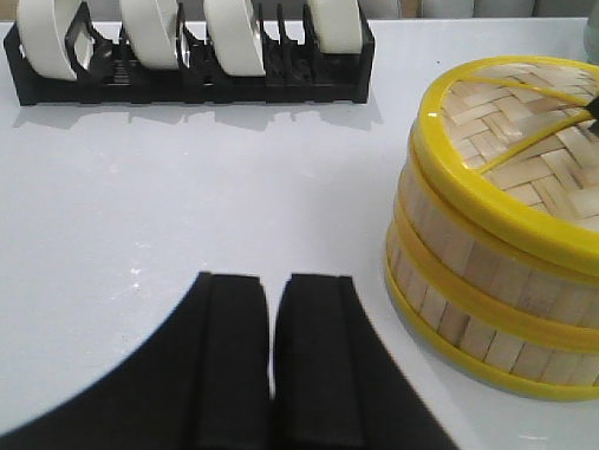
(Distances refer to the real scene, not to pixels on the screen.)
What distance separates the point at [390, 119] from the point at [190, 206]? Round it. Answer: 26 centimetres.
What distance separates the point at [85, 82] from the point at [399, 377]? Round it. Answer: 64 centimetres.
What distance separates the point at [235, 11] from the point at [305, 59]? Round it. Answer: 14 centimetres.
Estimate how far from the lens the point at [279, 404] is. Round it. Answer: 9 centimetres.
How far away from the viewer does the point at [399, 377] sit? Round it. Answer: 9 centimetres.
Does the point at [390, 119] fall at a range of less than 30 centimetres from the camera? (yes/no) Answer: No.
